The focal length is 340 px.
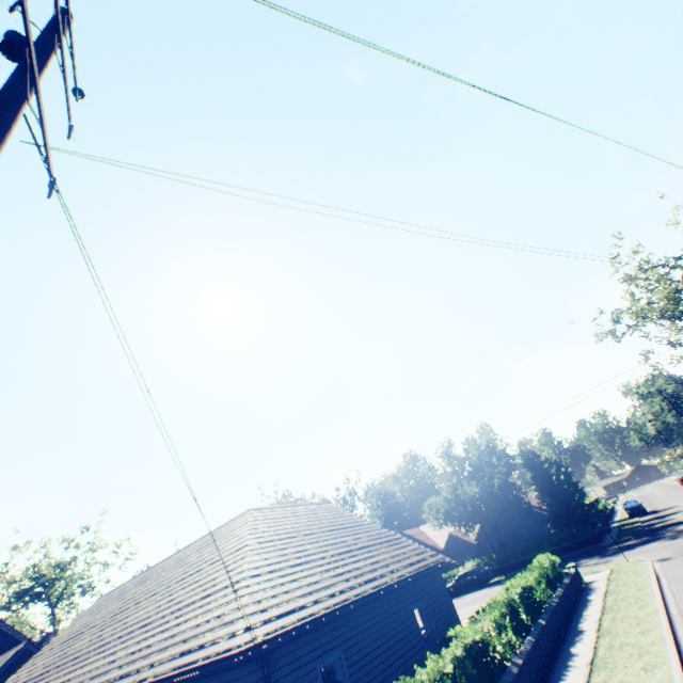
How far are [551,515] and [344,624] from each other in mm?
36487

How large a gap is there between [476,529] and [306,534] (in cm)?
4206

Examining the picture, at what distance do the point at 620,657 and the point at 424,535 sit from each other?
47.4 meters

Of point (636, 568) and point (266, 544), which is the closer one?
point (266, 544)

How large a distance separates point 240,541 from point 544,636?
10.9 meters

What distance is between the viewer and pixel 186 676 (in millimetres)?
7348

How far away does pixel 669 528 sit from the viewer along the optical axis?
2497 centimetres

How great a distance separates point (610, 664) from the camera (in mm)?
9117

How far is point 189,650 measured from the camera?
8258 mm

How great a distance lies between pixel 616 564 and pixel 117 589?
28957mm

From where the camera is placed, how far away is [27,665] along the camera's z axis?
18625 mm

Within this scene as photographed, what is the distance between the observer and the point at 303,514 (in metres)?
16.2

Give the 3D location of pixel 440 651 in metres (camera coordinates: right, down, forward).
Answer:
(2.75, 8.63, 9.51)

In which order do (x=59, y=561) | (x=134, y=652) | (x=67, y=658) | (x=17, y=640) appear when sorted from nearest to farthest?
(x=134, y=652) < (x=67, y=658) < (x=17, y=640) < (x=59, y=561)

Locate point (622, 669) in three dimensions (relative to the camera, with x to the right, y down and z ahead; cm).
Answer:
(712, 830, 864)

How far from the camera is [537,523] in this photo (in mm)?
40906

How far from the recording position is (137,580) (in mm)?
18375

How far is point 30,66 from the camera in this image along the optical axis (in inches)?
150

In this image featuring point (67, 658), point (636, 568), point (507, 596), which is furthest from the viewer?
point (636, 568)

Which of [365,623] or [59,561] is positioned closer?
[365,623]

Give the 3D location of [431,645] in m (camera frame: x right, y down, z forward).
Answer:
(3.89, 13.11, 14.75)

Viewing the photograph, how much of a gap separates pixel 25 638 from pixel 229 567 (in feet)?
129

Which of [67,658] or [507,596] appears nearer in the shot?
[507,596]
